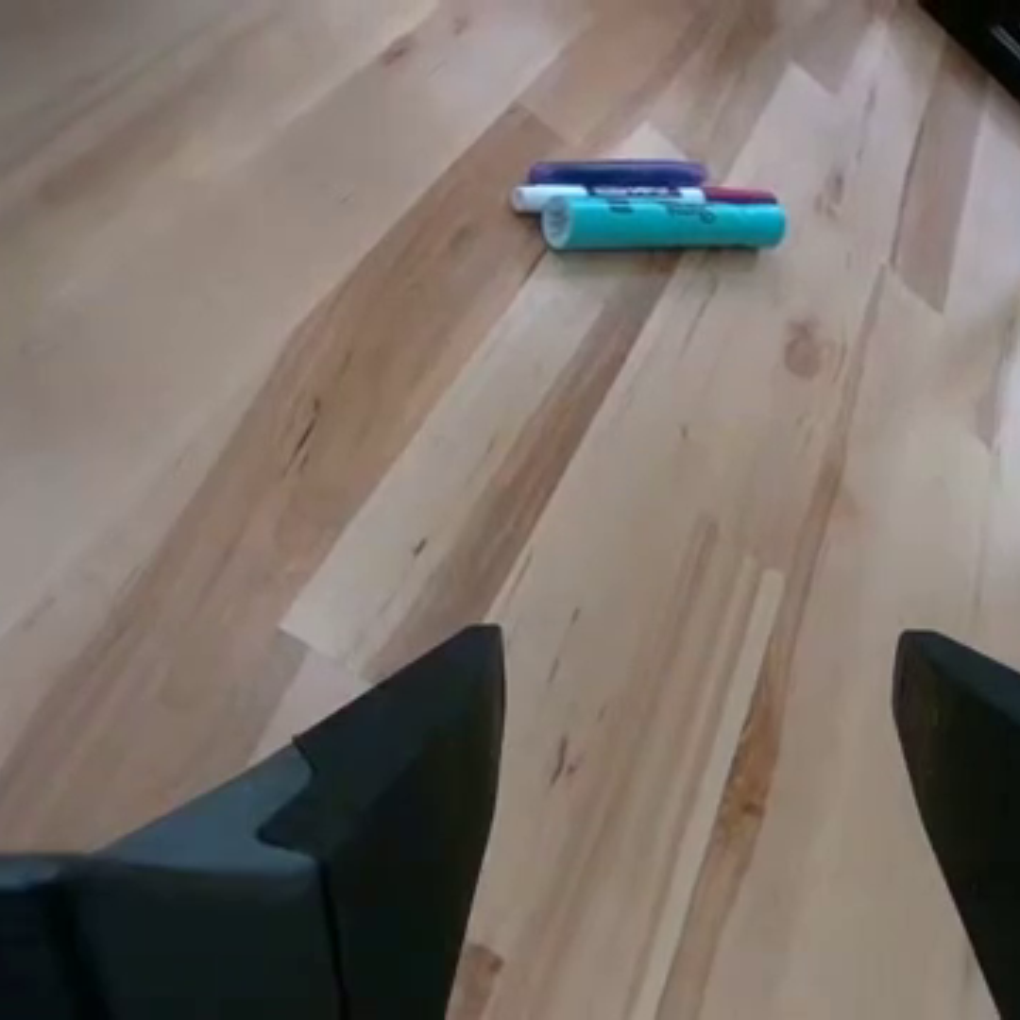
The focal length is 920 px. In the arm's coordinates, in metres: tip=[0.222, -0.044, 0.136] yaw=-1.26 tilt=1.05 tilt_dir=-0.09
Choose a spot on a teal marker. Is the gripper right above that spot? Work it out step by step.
Teal marker: pixel (590, 225)
Going straight down, the gripper lands at: (328, 882)
Gap right in the picture: about 0.045 m
Gap up in the picture: about 0.224 m
Picture right, in the arm's axes = (cos(yaw), sin(yaw)) = (cos(-1.26), sin(-1.26)) = (0.306, -0.952)
Picture up, in the arm's axes = (-sin(yaw), cos(yaw)) = (0.952, 0.306)
Move = gap right * picture right + gap up * picture up = 0.045 * (0.306, -0.952) + 0.224 * (0.952, 0.306) = (0.227, 0.026) m
Goal = tip + move = (0.222, -0.044) + (0.227, 0.026) = (0.449, -0.018) m
Distance to move = sqrt(0.227^2 + 0.026^2) = 0.228 m
Lined up (within 0.02 m)? 0.228 >= 0.02, so no
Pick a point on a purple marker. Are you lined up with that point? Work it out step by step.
Purple marker: pixel (599, 171)
Going straight down, the gripper lands at: (328, 882)
Gap right in the picture: about 0.047 m
Gap up in the picture: about 0.259 m
Picture right, in the arm's axes = (cos(yaw), sin(yaw)) = (cos(-1.26), sin(-1.26)) = (0.306, -0.952)
Picture up, in the arm's axes = (-sin(yaw), cos(yaw)) = (0.952, 0.306)
Move = gap right * picture right + gap up * picture up = 0.047 * (0.306, -0.952) + 0.259 * (0.952, 0.306) = (0.261, 0.035) m
Goal = tip + move = (0.222, -0.044) + (0.261, 0.035) = (0.483, -0.009) m
Distance to move = sqrt(0.261^2 + 0.035^2) = 0.263 m
Lined up (within 0.02 m)? 0.263 >= 0.02, so no
